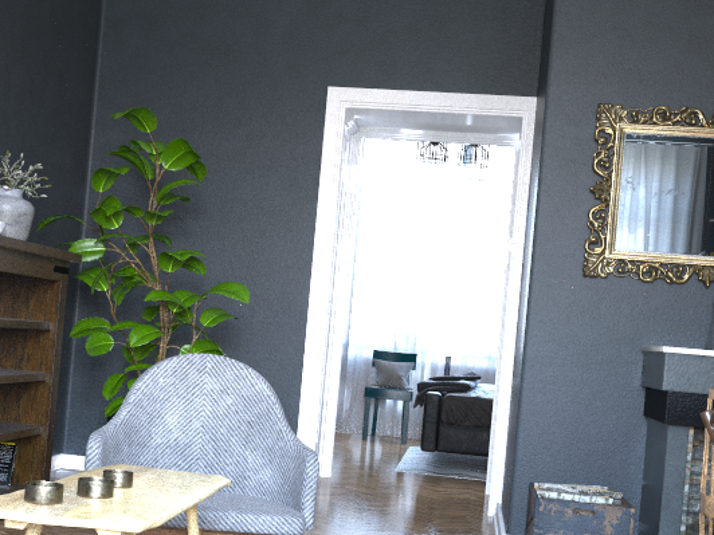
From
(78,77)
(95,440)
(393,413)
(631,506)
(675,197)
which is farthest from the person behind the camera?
(393,413)

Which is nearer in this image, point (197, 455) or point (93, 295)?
point (197, 455)

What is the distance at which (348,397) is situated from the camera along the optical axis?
36.6 feet

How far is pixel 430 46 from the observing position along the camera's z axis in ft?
21.9

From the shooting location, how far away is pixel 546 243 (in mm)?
5418

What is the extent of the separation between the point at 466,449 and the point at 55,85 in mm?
3794

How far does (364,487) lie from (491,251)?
14.3ft

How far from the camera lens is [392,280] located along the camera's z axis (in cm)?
1114

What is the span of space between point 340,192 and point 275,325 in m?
1.15

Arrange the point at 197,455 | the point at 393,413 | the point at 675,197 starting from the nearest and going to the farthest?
1. the point at 197,455
2. the point at 675,197
3. the point at 393,413

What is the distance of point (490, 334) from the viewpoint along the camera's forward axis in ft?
36.2

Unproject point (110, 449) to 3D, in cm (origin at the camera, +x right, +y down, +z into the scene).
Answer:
(-69, 51, 328)

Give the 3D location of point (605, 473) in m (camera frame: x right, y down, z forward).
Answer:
(1.10, 0.92, 5.32)

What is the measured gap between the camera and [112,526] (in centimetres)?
202

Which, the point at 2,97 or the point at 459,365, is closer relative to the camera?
the point at 2,97

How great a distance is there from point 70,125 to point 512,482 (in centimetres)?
308

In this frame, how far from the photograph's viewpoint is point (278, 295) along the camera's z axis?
667 cm

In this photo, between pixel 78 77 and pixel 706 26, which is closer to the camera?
pixel 706 26

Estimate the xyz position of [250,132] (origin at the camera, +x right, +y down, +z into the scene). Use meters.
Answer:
(-0.61, -0.77, 6.75)

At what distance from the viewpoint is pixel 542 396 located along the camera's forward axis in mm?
5375

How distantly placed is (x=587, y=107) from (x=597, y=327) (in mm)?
982

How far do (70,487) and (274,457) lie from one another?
114 cm

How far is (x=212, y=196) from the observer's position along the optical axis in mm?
6739
